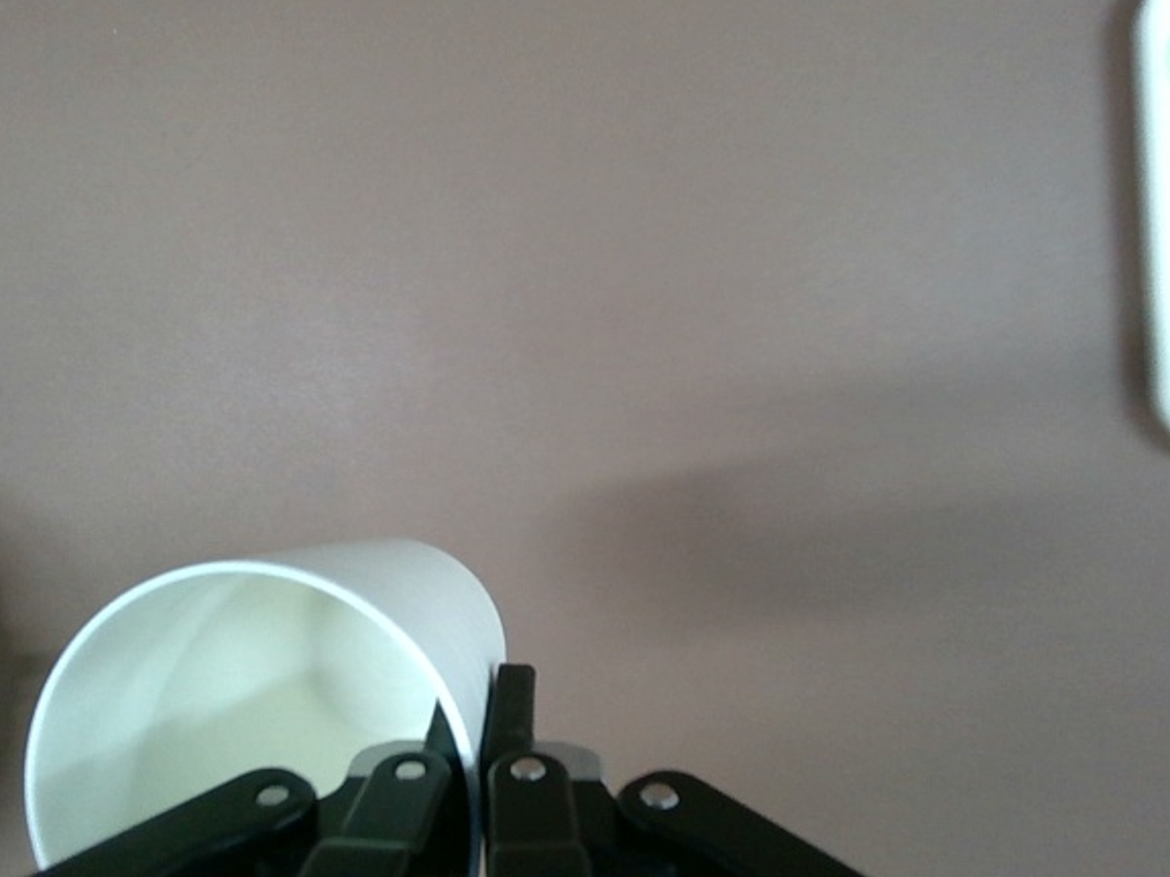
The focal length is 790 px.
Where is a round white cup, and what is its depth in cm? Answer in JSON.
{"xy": [294, 660], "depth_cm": 19.7}
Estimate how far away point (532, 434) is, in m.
0.381
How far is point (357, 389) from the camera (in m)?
0.386
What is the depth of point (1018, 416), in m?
0.364
